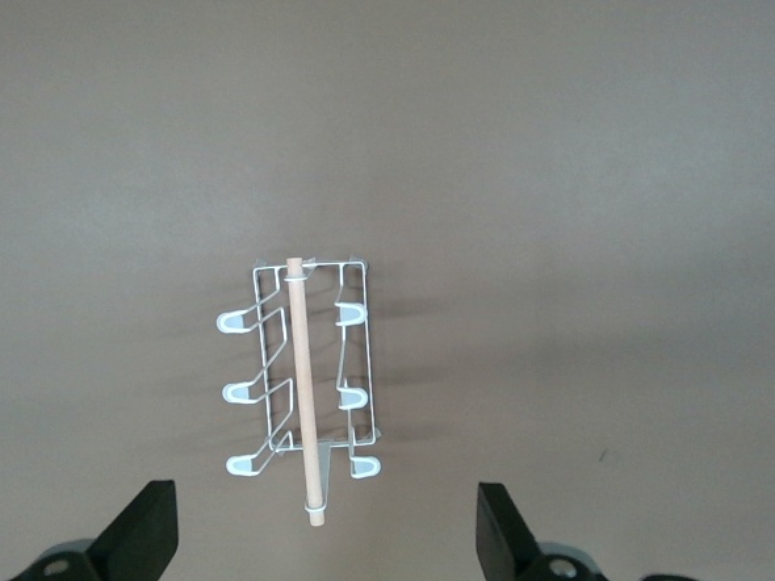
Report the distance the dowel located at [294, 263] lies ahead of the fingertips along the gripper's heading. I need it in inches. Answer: approximately 10.9 inches
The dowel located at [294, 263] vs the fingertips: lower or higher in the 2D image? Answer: higher
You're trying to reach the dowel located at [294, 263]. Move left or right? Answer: left
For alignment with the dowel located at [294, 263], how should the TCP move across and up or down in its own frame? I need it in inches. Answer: 1.7 inches to the left, then 3.4 inches up
